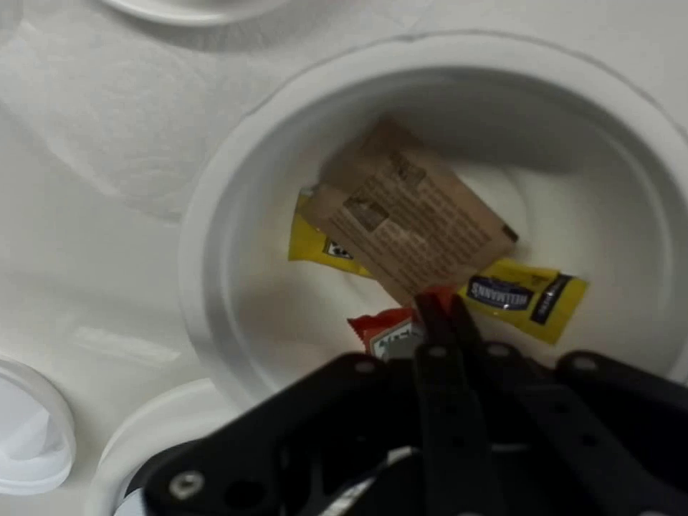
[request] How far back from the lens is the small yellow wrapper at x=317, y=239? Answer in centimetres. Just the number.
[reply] 20
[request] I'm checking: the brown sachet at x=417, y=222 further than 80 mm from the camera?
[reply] yes
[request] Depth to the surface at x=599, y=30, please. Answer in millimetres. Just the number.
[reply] 158
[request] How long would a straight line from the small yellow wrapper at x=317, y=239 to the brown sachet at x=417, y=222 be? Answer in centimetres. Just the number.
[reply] 4
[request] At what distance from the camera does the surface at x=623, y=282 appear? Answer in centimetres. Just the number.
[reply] 17
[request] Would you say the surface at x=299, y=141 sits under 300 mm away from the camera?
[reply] yes
